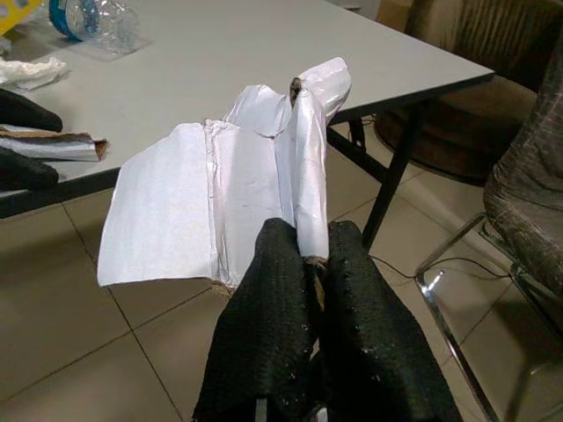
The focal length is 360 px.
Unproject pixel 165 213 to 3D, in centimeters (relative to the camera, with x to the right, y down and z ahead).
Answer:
(-3.9, 0.2, 11.8)

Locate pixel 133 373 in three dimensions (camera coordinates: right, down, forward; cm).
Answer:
(-33.9, 37.6, 80.8)

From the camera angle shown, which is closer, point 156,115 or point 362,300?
point 362,300

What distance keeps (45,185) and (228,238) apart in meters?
0.166

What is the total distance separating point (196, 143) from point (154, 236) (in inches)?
1.59

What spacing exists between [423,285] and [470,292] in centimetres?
14.9

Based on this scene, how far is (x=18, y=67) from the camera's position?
306mm

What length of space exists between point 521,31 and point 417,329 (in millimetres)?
1733

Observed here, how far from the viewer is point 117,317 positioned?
87.9 cm

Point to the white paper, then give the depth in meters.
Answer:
(220,201), 0.123 meters

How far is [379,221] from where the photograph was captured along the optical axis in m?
0.739

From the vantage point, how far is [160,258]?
4.31 inches

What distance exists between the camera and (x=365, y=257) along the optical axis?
3.02 inches

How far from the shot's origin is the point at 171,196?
0.122m

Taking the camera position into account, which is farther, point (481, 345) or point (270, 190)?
point (481, 345)

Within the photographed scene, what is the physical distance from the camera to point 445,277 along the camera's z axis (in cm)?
109.0

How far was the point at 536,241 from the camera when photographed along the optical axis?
27.28 inches

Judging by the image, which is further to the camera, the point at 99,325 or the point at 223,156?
the point at 99,325
